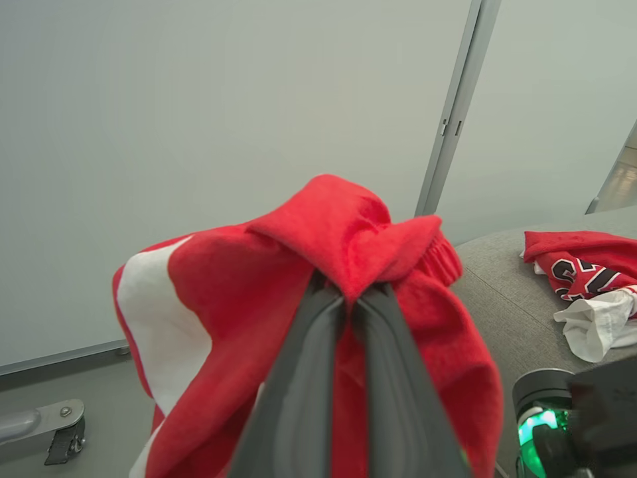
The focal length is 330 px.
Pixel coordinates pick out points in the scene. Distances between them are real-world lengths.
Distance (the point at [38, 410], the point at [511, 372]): 68.0cm
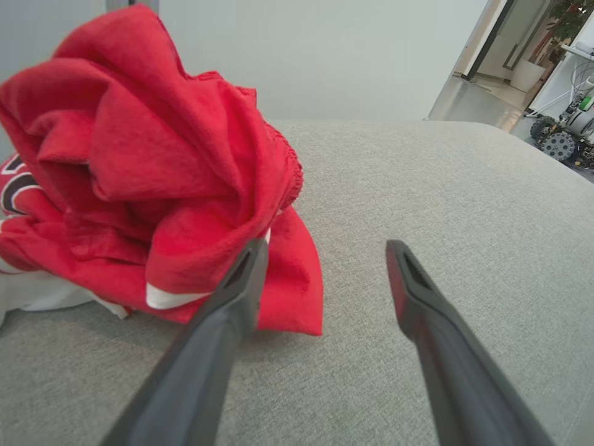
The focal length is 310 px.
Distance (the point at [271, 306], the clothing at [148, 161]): 9.1cm
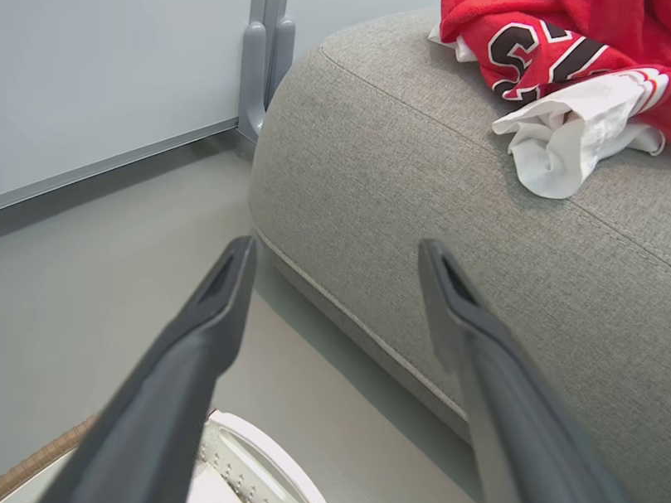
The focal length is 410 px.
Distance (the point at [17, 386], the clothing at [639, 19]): 60.7cm
